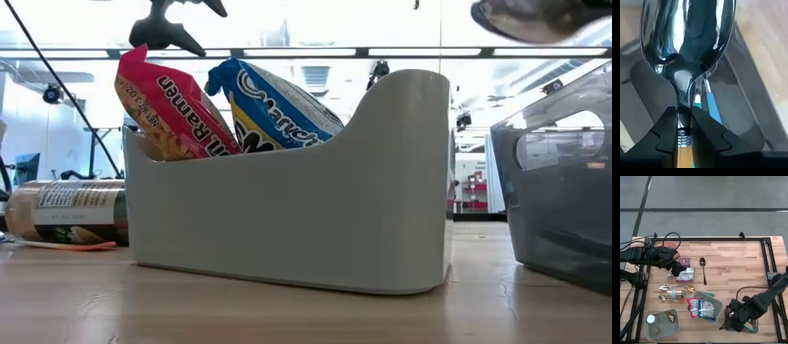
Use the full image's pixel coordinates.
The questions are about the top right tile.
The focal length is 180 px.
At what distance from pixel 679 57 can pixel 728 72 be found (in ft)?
0.431

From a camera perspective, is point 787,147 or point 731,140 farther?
point 787,147

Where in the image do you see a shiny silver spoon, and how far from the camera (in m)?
(686, 24), 0.100 m

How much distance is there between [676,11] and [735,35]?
0.132 metres

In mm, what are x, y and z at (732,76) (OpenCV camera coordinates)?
(33, -9, 229)

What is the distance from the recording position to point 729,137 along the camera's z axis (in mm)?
73

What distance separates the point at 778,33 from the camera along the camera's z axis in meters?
0.219

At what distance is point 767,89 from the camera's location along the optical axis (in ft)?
0.764

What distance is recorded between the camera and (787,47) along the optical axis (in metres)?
0.223

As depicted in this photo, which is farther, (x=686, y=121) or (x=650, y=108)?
(x=650, y=108)

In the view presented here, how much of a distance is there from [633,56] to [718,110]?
0.126 meters

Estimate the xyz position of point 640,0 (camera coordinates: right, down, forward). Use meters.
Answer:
(-0.074, -0.099, 0.208)

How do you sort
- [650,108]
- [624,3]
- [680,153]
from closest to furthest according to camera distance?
[680,153]
[624,3]
[650,108]

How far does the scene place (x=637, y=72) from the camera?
22.5cm

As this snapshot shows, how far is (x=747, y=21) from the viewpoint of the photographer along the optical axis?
216 mm

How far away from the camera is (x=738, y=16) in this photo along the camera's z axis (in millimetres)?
215

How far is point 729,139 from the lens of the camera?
72mm

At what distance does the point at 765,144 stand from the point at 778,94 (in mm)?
65
